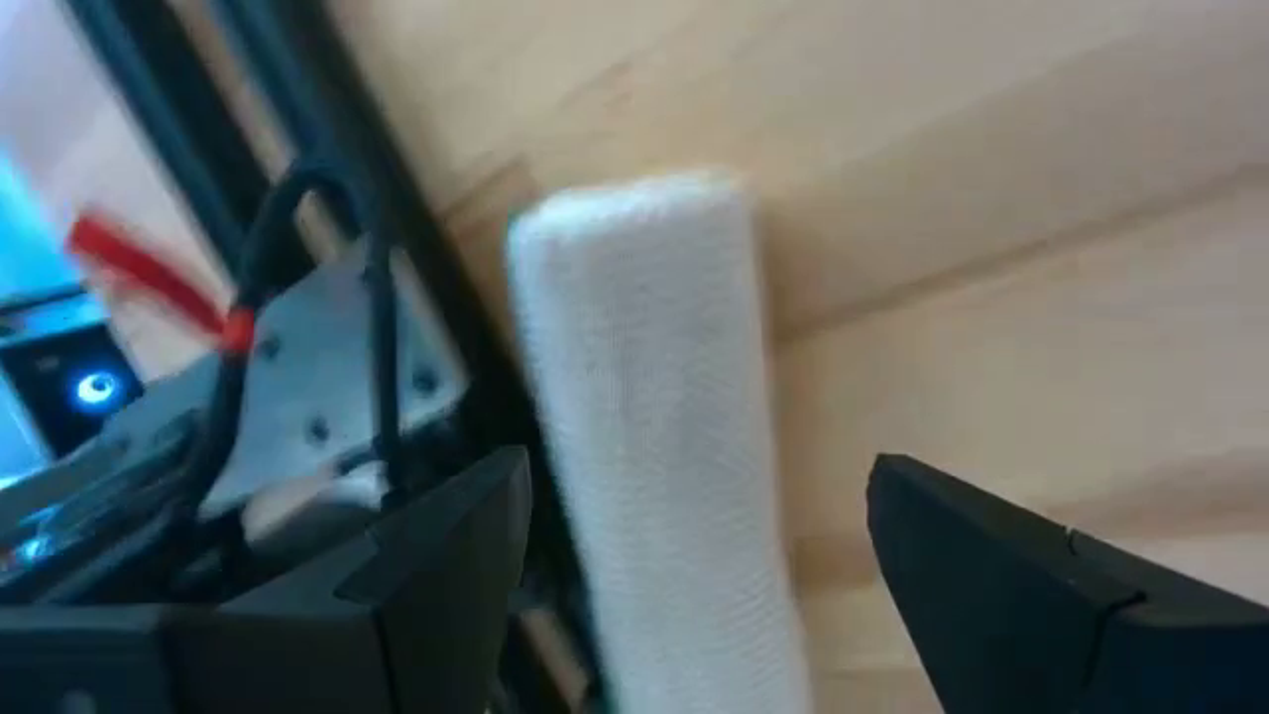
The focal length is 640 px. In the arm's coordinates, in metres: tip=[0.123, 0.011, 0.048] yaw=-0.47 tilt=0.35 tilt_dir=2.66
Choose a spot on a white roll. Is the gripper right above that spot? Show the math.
White roll: pixel (698, 532)
Where the gripper would land: (761, 365)
Offset right in the picture ≈ -0.006 m
Offset up in the picture ≈ -0.029 m
Picture right, in the arm's axes = (cos(yaw), sin(yaw)) = (cos(-0.47), sin(-0.47)) = (0.892, -0.453)
Picture up, in the arm's axes = (-sin(yaw), cos(yaw)) = (0.453, 0.892)
Move = offset right × picture right + offset up × picture up = -0.006 × (0.892, -0.453) + (-0.029) × (0.453, 0.892) = (-0.018, -0.023) m
Goal = tip + move = (0.123, 0.011) + (-0.018, -0.023) = (0.105, -0.012) m
Distance to move = √((-0.018)² + (-0.023)²) = 0.029 m
Lined up (within 0.02 m)? 0.029 ≥ 0.02, so no
